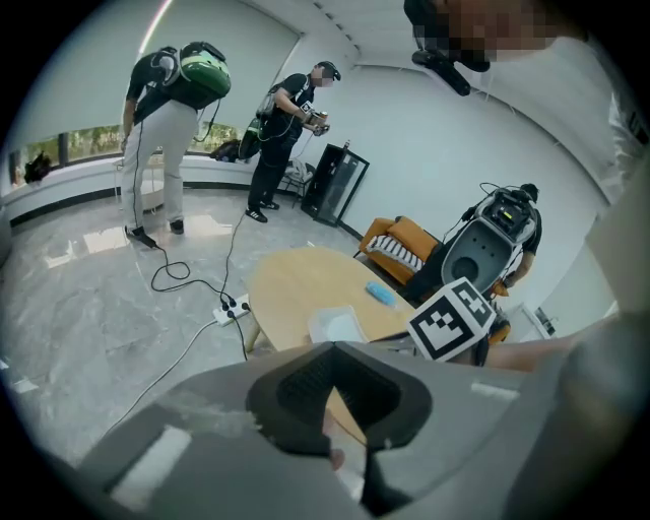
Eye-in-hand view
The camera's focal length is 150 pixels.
Q1. Distance of the tray seen at (336,324) relative to the blue trash seen at (382,291) in m? Answer in JSON.
A1. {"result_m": 0.26}

Q2. quick q: the tray seen at (336,324) under 0.41 metres from the cam? Answer in JSON.
A2. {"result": true}

Q3. The spot at (204,348) from the spot at (434,170), distance in m? Answer in JSON.
A3. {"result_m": 2.45}

Q4. Give me the depth of the blue trash seen at (382,291). I need it in m. Answer in JSON.
A4. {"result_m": 0.49}

Q5. From this vantage point, how far off is the spot at (253,345) in m? Answer in JSON.
A5. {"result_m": 0.56}

